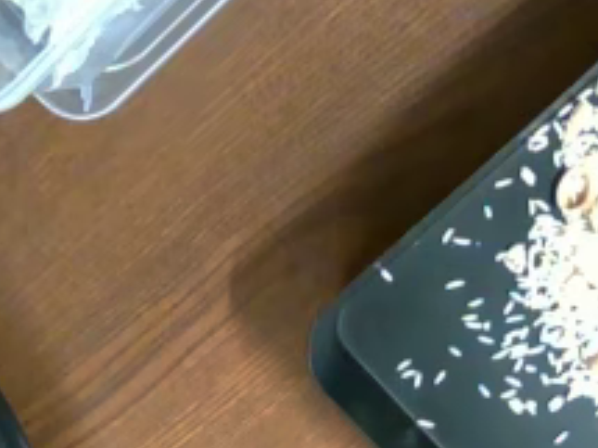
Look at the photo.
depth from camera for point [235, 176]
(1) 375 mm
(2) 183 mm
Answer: (1)
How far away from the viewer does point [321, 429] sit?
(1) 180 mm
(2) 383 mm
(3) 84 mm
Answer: (2)
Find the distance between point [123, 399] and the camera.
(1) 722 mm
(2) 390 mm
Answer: (2)
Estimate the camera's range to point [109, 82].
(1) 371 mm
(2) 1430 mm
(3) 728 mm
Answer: (1)
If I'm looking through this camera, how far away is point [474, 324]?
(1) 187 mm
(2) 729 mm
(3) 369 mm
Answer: (3)
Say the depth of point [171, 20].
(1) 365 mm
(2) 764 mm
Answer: (1)
